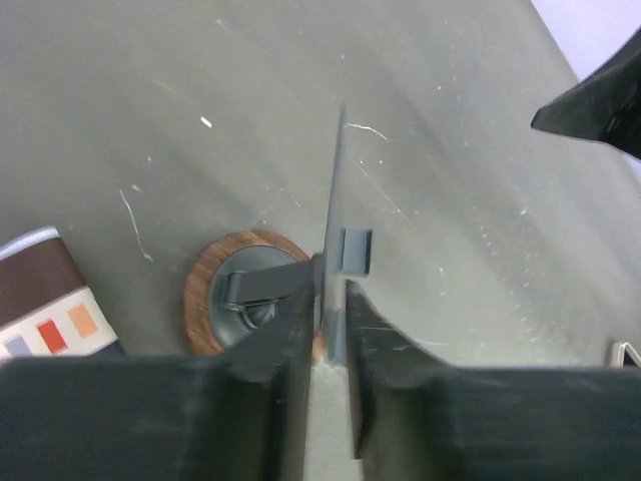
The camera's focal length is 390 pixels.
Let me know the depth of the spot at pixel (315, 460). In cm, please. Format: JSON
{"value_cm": 23.7}

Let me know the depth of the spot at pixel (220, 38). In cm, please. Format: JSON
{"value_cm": 26.2}

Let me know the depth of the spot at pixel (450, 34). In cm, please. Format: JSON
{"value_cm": 42.2}

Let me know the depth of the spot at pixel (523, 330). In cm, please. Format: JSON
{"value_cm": 38.4}

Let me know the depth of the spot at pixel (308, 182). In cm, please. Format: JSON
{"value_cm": 27.7}

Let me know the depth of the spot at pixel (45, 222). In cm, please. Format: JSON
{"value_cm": 18.6}

